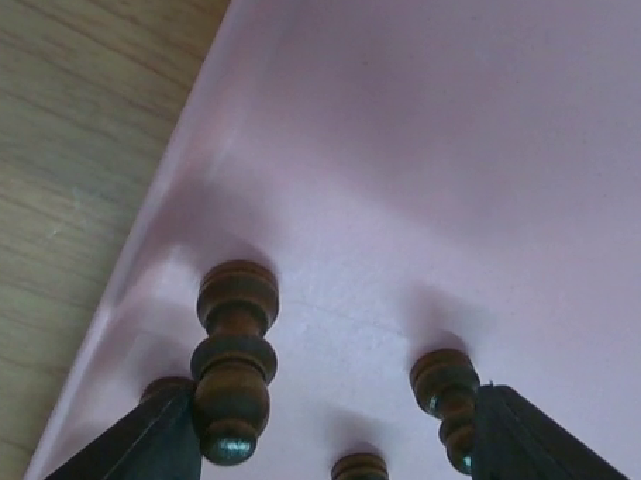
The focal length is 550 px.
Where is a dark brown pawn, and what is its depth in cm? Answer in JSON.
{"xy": [234, 362], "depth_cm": 9.2}
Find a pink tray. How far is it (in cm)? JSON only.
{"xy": [488, 111], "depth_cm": 10.7}
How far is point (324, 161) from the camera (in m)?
0.11
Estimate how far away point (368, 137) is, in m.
0.11
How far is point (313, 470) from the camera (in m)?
0.14
